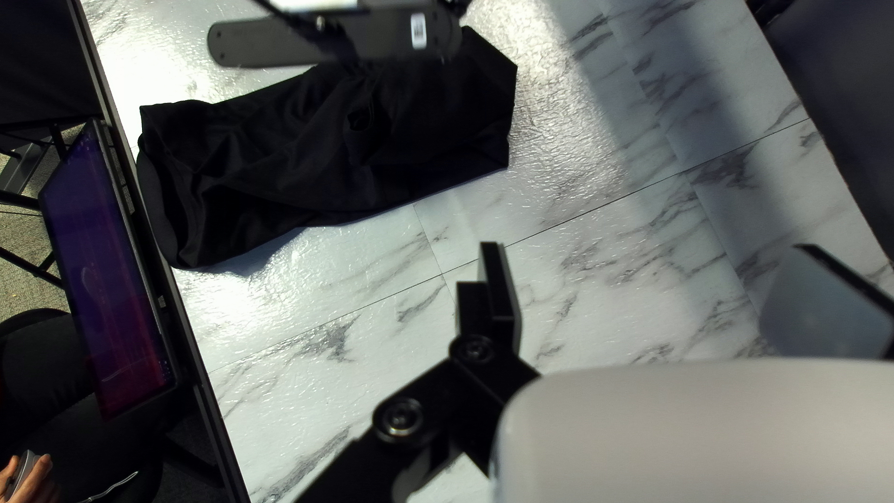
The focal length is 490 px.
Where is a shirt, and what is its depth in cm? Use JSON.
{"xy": [316, 150], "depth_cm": 57.7}
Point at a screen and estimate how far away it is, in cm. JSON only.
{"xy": [102, 271], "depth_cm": 61.7}
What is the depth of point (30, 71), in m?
0.682
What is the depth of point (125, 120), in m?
0.632
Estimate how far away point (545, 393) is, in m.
0.077
